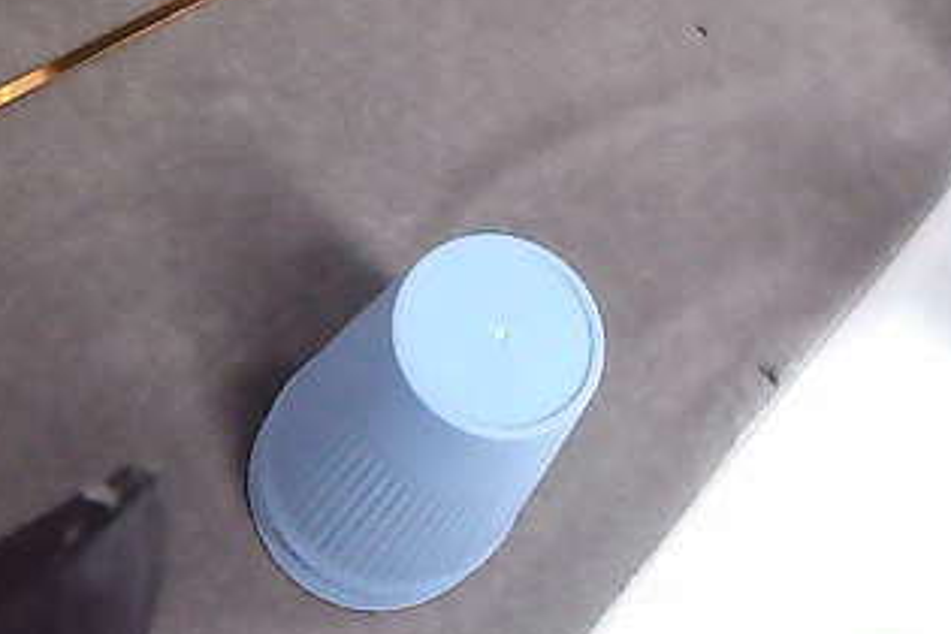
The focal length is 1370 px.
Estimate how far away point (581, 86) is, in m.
0.56
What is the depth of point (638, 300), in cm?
52.3
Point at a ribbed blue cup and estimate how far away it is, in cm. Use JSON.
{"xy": [406, 448], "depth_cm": 35.1}
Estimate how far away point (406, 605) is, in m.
0.43
